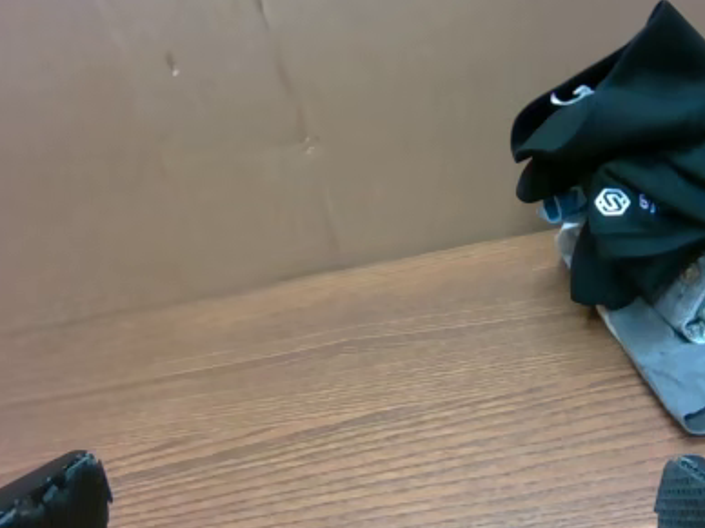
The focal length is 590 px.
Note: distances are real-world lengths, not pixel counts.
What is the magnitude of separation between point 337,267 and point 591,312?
0.29m

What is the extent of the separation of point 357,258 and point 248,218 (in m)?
0.13

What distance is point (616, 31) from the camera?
535 mm

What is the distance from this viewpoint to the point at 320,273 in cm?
66.9

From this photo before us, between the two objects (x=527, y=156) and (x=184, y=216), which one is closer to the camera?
(x=527, y=156)

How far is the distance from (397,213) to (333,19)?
7.98 inches

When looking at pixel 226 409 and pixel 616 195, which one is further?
pixel 226 409

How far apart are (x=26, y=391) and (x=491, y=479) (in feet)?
1.55

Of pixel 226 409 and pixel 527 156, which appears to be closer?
pixel 527 156

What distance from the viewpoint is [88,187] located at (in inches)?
25.09

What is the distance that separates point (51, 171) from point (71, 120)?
0.212ft

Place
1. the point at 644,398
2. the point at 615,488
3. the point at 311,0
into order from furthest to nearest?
the point at 311,0, the point at 644,398, the point at 615,488

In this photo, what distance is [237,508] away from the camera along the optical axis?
366 mm

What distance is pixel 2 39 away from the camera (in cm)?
57.0

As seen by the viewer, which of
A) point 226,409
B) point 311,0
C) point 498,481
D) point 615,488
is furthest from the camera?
point 311,0

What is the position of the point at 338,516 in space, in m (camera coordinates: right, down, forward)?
(-0.007, 0.146, 0.340)

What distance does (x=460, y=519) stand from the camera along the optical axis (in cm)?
31.4

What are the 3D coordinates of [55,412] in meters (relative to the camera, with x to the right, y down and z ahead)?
(-0.264, 0.133, 0.535)

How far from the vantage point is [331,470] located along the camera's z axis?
1.233ft

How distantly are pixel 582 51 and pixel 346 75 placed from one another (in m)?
0.23

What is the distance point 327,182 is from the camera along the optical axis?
620 millimetres

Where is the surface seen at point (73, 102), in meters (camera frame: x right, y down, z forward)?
(-0.274, -0.160, 0.595)

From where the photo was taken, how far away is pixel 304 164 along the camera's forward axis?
61.2 centimetres
